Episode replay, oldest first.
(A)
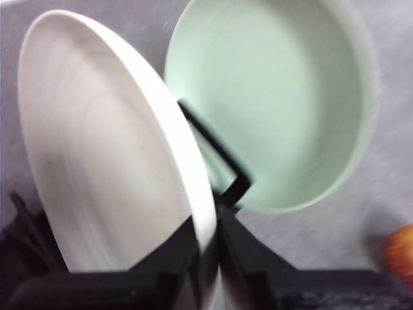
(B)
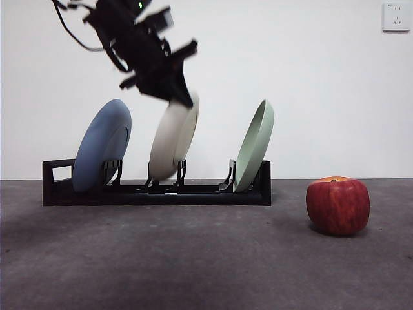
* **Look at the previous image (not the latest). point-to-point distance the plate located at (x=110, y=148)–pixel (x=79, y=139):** 35 millimeters.
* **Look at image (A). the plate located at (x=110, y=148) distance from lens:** 181 millimeters.
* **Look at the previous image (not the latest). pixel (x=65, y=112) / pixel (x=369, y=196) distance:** 356 millimeters.
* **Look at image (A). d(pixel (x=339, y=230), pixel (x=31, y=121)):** 328 millimeters.
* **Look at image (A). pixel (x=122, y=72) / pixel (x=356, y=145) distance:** 162 millimeters.
